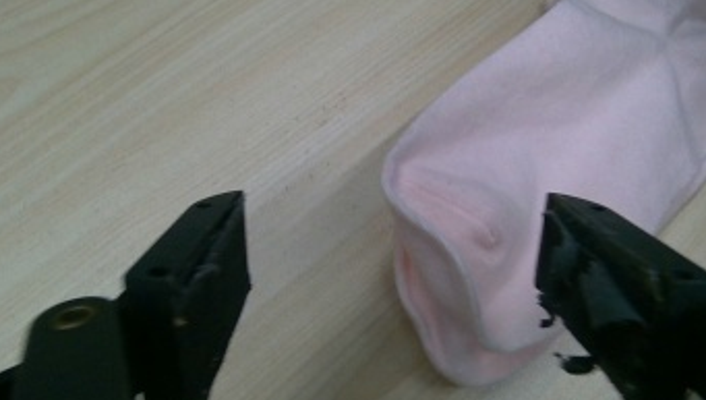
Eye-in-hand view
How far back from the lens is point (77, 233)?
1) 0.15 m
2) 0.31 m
1
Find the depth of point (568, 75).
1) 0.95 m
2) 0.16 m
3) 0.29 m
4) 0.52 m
2
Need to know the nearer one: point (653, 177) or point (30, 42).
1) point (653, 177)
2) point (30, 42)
1
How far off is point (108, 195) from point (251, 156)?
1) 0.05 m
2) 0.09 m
1
